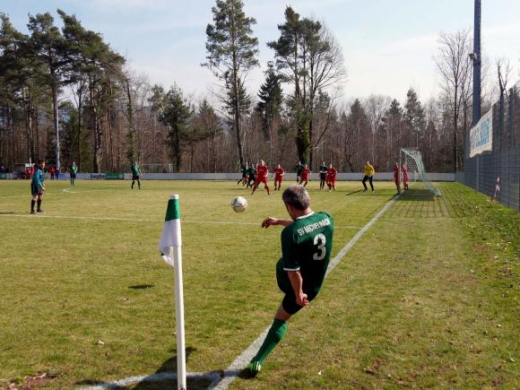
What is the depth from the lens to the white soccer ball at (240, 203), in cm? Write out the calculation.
Edge pixels: (230, 204), (247, 204)
Physical span across the view ~ 24.8 cm
Apparent span = 247 - 230 = 17 px
Focal length ~ 470 px
Depth = focal length * physical span / apparent span = 470 * 24.8 / 17 = 685.6 cm
